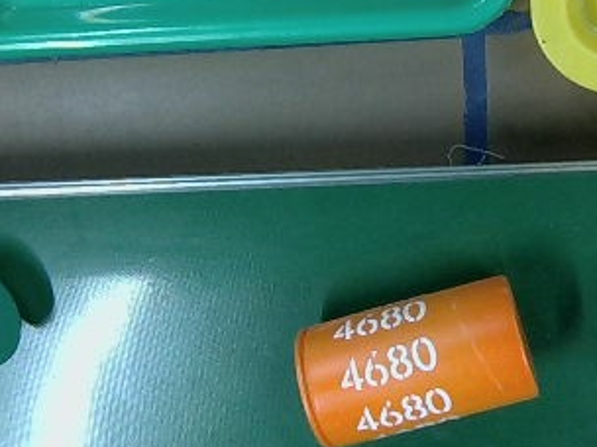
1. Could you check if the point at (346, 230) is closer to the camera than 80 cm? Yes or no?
yes
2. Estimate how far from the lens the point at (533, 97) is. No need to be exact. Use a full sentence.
The camera sees the point at (533, 97) at a depth of 39 cm.
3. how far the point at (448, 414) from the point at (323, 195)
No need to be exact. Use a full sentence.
A straight line from the point at (448, 414) to the point at (323, 195) would be 9 cm long.
